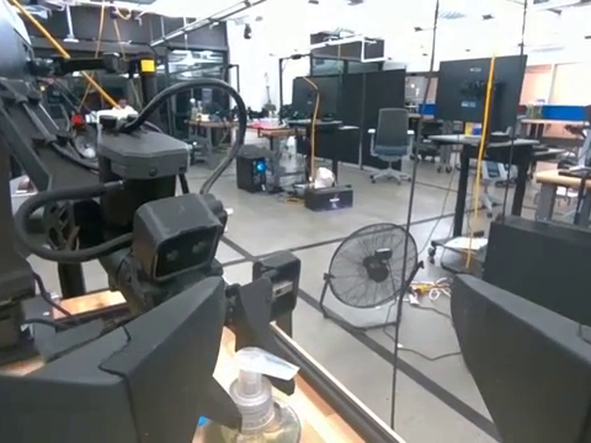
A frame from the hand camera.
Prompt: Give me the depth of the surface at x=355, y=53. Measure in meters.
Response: 5.42m

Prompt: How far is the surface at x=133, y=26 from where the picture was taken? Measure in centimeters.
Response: 534cm

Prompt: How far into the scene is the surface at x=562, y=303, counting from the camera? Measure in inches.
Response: 82in

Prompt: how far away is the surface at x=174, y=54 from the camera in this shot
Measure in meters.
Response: 5.61m

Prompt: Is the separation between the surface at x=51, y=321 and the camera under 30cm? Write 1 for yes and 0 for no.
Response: 0

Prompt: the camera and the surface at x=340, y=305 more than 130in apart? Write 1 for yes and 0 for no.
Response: 0

